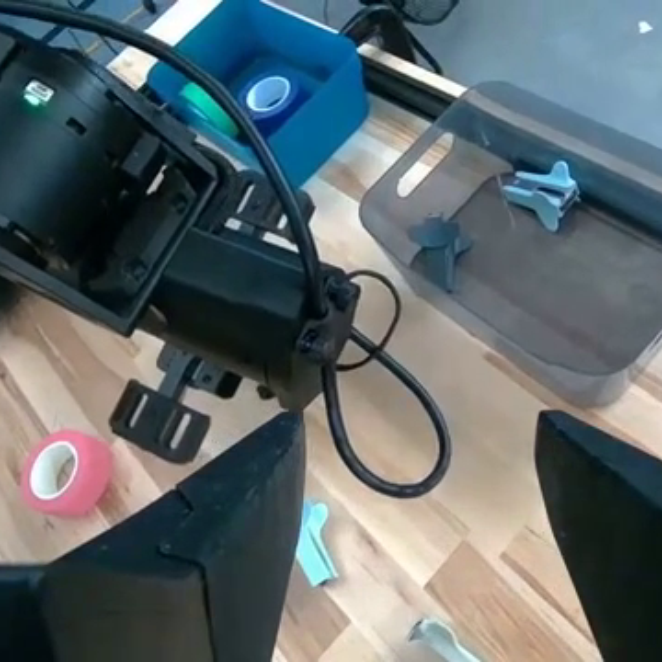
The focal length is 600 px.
Lining up the fingers on the tape roll at (70, 460) means moving them 0.247 meters to the left and 0.199 meters down.
The approach depth from the fingertips to the tape roll at (70, 460) is about 0.303 meters.
